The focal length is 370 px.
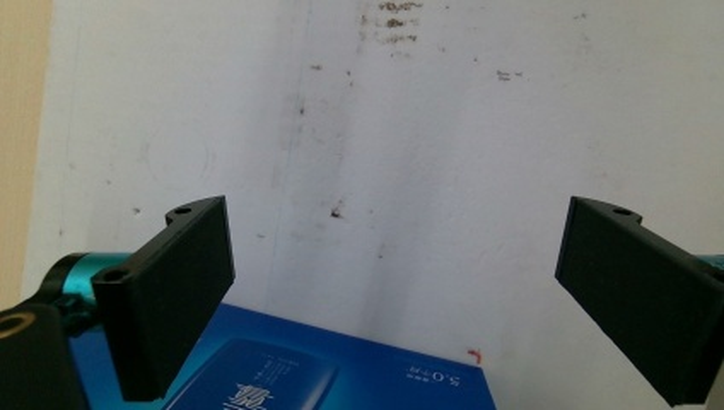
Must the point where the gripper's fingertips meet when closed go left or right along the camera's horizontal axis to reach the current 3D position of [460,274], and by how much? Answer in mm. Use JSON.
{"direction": "right", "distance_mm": 58}

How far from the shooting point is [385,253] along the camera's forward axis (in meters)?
0.26

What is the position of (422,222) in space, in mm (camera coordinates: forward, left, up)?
(256, -42, -12)

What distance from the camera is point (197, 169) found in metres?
0.28

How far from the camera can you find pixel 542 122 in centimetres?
24.1

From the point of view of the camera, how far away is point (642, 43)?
0.755 ft

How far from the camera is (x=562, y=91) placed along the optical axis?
0.782 ft

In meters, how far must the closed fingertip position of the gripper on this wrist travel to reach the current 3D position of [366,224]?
0.15

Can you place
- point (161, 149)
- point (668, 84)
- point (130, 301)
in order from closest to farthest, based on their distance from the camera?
point (130, 301) < point (668, 84) < point (161, 149)

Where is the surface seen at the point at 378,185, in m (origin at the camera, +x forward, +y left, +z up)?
(0.259, -0.011, 0.014)

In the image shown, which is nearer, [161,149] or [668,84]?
[668,84]

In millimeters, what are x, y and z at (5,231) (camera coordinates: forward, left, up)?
(305, 295, -22)

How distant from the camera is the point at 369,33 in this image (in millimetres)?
253

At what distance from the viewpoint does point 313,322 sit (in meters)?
0.27

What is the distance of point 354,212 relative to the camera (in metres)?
0.26

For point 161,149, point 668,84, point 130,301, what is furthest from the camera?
point 161,149

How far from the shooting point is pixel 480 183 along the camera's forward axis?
0.817 ft

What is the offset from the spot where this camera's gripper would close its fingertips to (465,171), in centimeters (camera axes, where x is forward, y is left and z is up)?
(13.7, -6.0, 3.0)

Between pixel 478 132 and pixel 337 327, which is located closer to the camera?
pixel 478 132

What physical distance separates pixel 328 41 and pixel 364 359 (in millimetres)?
214

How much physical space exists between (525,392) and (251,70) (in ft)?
0.97

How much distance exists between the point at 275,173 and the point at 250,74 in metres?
0.07

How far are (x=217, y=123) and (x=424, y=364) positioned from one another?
223 mm

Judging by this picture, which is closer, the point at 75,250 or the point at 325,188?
the point at 325,188

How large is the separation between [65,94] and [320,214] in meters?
0.22

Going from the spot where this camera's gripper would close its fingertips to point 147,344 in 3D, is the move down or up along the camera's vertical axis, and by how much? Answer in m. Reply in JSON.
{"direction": "down", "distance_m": 0.018}

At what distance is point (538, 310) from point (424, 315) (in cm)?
7.7
